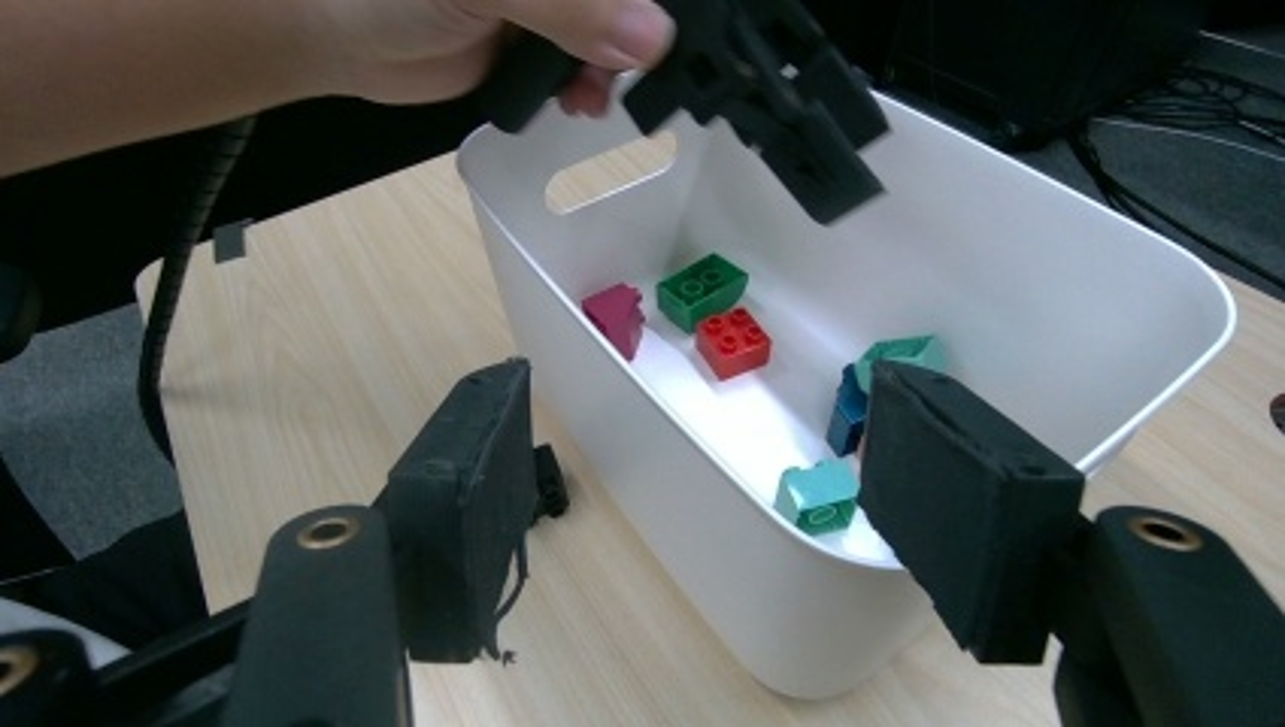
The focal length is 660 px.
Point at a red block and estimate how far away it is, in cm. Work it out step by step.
Location: (734, 343)
Edges: (702, 352), (763, 332)
Apparent size = sqrt((763 - 702)**2 + (352 - 332)**2) = 64 px
True size ~ 3.6 cm
Depth = focal length * true size / apparent size = 660 * 3.6 / 64 = 37.1 cm
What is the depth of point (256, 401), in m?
0.386
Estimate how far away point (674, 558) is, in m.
0.263
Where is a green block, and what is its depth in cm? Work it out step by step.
Location: (701, 289)
Edges: (663, 314), (738, 268)
Apparent size = sqrt((738 - 663)**2 + (314 - 268)**2) = 88 px
True size ~ 5.4 cm
Depth = focal length * true size / apparent size = 660 * 5.4 / 88 = 40.5 cm
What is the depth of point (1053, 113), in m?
1.552
